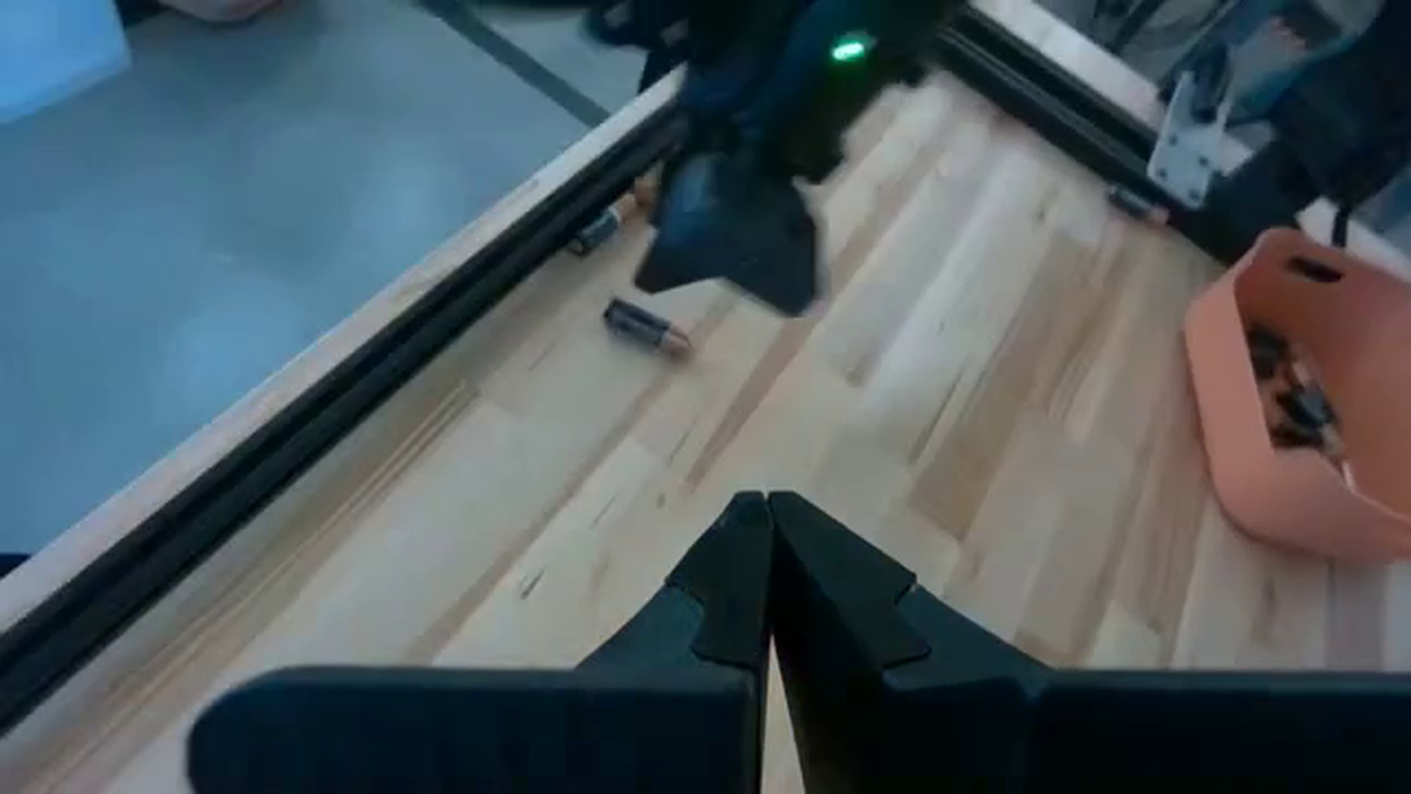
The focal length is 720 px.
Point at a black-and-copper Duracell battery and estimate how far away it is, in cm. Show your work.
Location: (633, 323)
Opposite edges: (607, 311), (690, 347)
Size in pixels = sqrt((690 - 607)^2 + (347 - 311)^2) = 90 px
Physical size: about 4.8 cm
Depth = focal length * physical size / size in pixels = 720 * 4.8 / 90 = 38.4 cm
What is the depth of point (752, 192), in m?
0.22
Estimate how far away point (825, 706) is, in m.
0.07
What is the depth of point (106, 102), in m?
1.35
